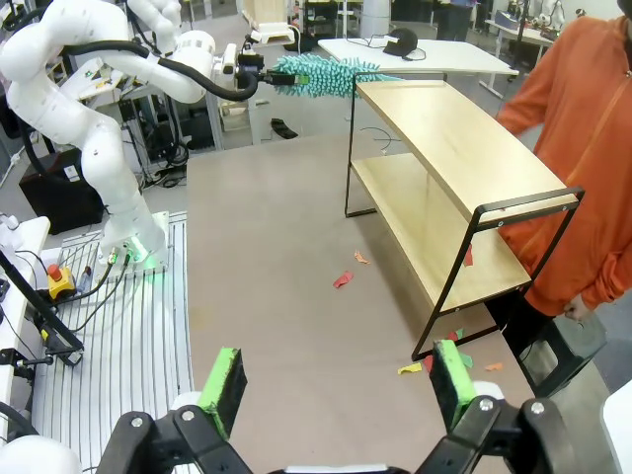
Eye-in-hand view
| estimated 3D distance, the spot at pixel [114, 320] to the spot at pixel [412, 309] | 74.3 cm |
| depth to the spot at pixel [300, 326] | 66.8 cm |
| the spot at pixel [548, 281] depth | 70.8 cm |
